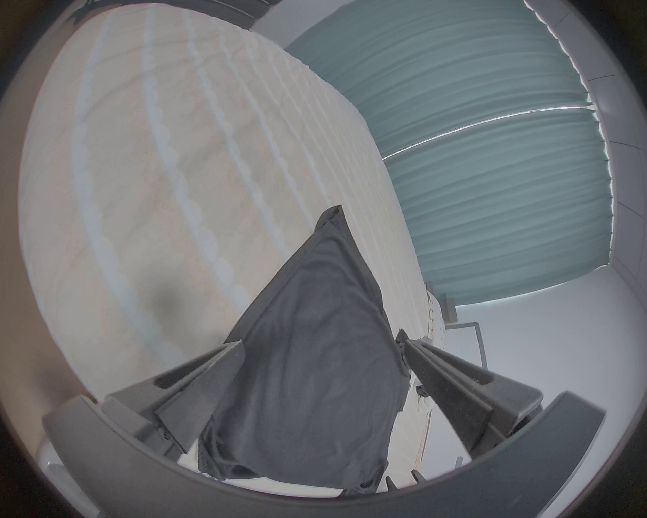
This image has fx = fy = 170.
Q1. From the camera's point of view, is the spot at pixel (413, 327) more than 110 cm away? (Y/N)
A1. N

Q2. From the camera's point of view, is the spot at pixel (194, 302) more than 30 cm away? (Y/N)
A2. N

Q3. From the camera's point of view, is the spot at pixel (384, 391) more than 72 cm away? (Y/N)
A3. N

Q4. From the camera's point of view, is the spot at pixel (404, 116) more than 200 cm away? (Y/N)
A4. N

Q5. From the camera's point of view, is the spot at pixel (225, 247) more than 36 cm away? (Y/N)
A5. N

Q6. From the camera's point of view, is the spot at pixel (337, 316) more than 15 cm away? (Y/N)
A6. Y

